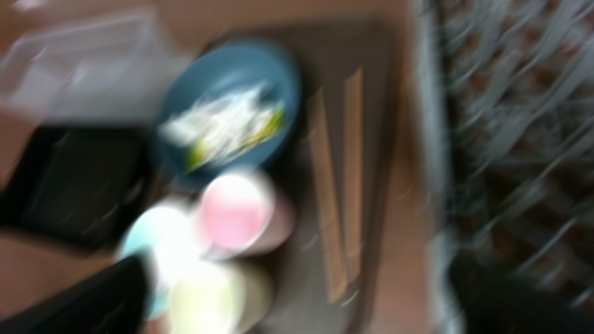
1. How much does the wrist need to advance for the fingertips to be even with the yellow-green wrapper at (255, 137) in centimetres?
Estimated 28.0 centimeters.
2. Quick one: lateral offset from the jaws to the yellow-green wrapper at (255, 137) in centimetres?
Best guess: 4.9 centimeters left.
